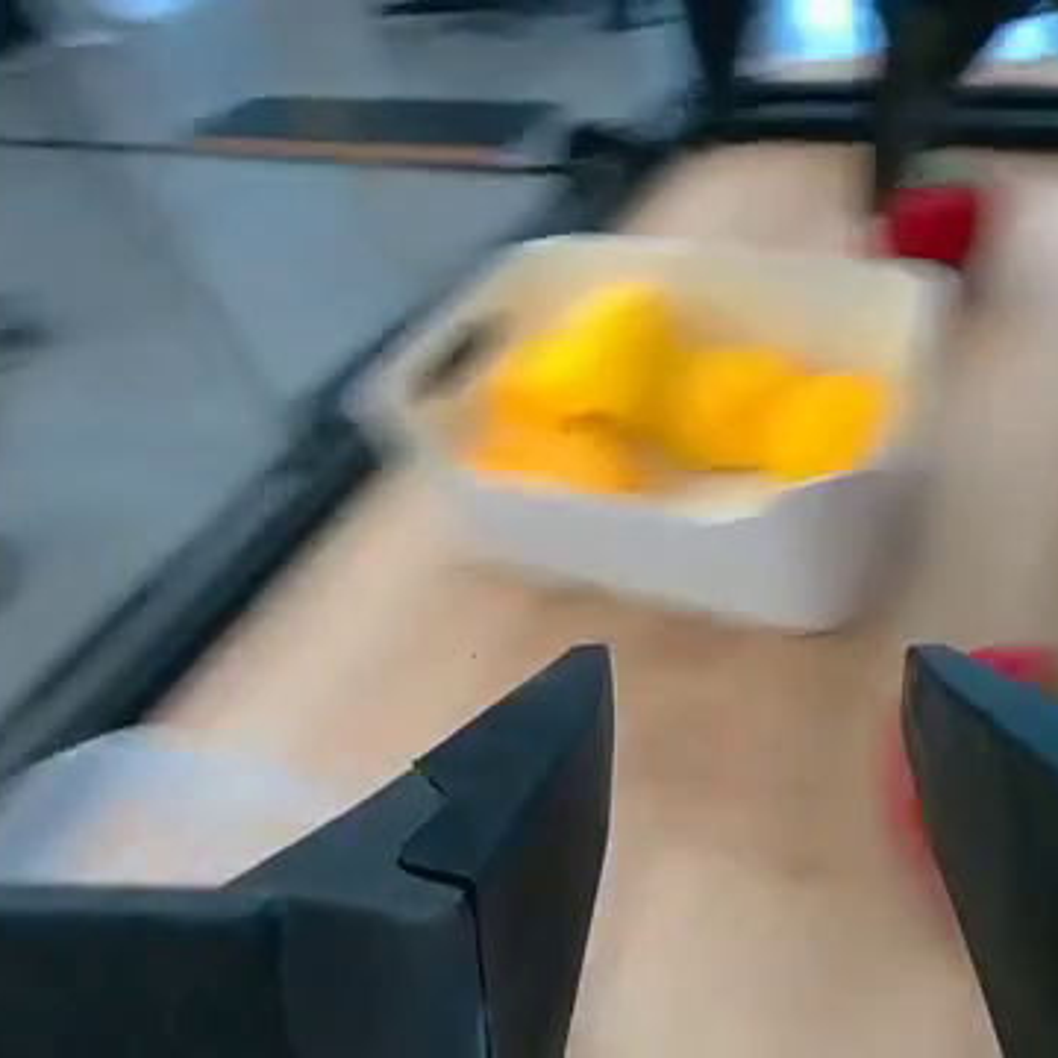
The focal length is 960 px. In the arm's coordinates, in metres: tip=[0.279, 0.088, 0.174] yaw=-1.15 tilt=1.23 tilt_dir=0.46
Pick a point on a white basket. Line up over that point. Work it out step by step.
White basket: pixel (753, 553)
Where the gripper would land: below the image
Error right in the image ≈ 0.002 m
Error up in the image ≈ 0.172 m
Image right, in the arm's axes = (cos(yaw), sin(yaw)) = (cos(-1.15), sin(-1.15)) = (0.408, -0.913)
Image up, in the arm's axes = (-sin(yaw), cos(yaw)) = (0.913, 0.408)
Move = error right × image right + error up × image up = 0.002 × (0.408, -0.913) + 0.172 × (0.913, 0.408) = (0.158, 0.068) m
Goal = tip + move = (0.279, 0.088) + (0.158, 0.068) = (0.437, 0.156) m
Length of the move = √(0.158² + 0.068²) = 0.172 m
Lined up to begin with (within 0.02 m)? 0.172 ≥ 0.02, so no
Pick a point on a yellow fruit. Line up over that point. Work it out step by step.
Yellow fruit: pixel (733, 383)
Where the gripper would land: below the image
Error right in the image ≈ 0.001 m
Error up in the image ≈ 0.267 m
Image right, in the arm's axes = (cos(yaw), sin(yaw)) = (cos(-1.15), sin(-1.15)) = (0.408, -0.913)
Image up, in the arm's axes = (-sin(yaw), cos(yaw)) = (0.913, 0.408)
Move = error right × image right + error up × image up = 0.001 × (0.408, -0.913) + 0.267 × (0.913, 0.408) = (0.244, 0.108) m
Goal = tip + move = (0.279, 0.088) + (0.244, 0.108) = (0.523, 0.196) m
Length of the move = √(0.244² + 0.108²) = 0.267 m
Lined up to begin with (within 0.02 m)? 0.267 ≥ 0.02, so no
